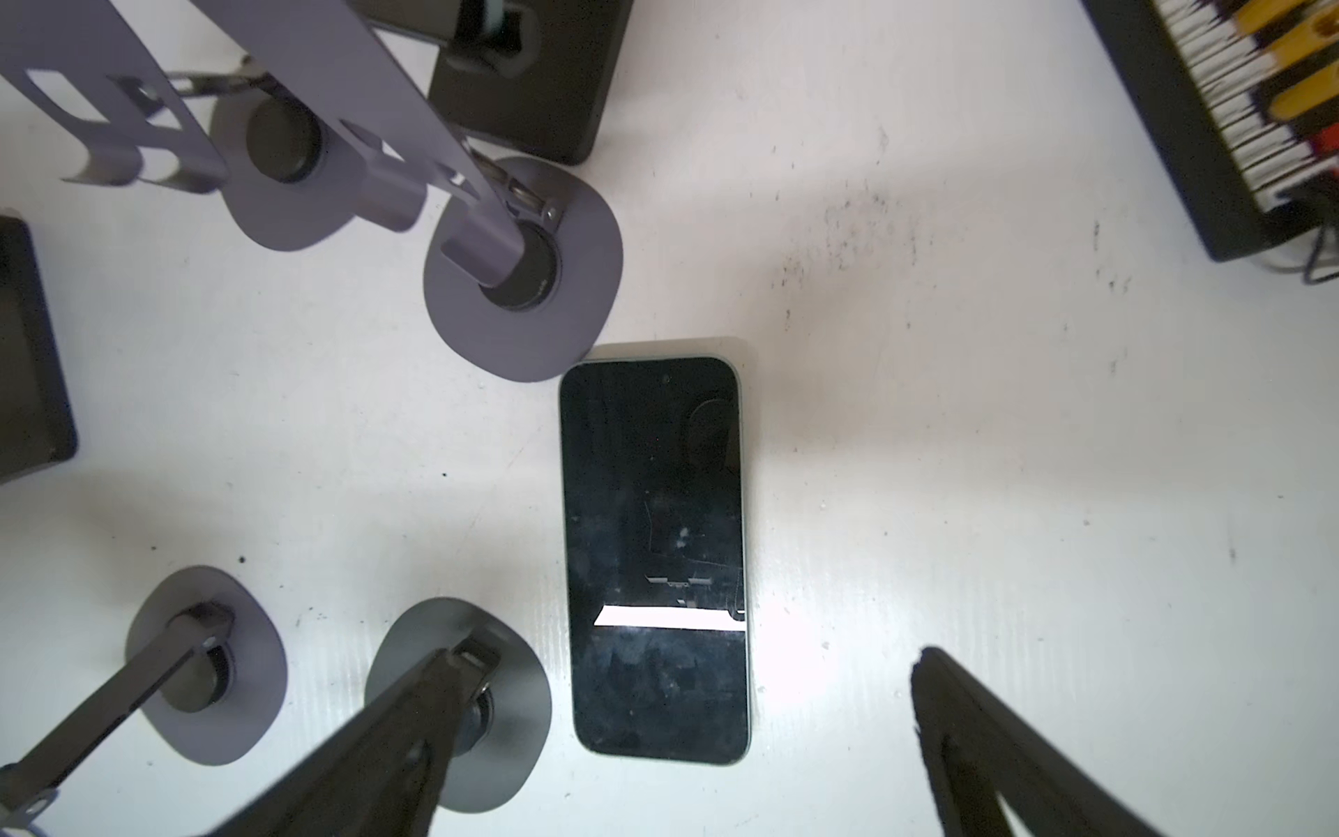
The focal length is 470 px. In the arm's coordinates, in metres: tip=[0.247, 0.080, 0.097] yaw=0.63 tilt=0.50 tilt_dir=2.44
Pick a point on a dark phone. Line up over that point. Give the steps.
Dark phone: at (656, 559)
Going straight down, the gripper lands at: (711, 550)
Error right in the image ≈ -0.023 m
Error up in the image ≈ -0.004 m
Image right, in the arm's axes = (cos(yaw), sin(yaw)) = (cos(0.63), sin(0.63)) = (0.808, 0.589)
Image up, in the arm's axes = (-sin(yaw), cos(yaw)) = (-0.589, 0.808)
Move = error right × image right + error up × image up = -0.023 × (0.808, 0.589) + (-0.004) × (-0.589, 0.808) = (-0.016, -0.017) m
New position = tip + move = (0.247, 0.080) + (-0.016, -0.017) = (0.231, 0.063) m
Distance to move = √((-0.016)² + (-0.017)²) = 0.023 m
Lined up before the move (within 0.02 m)? 0.023 ≥ 0.02, so no
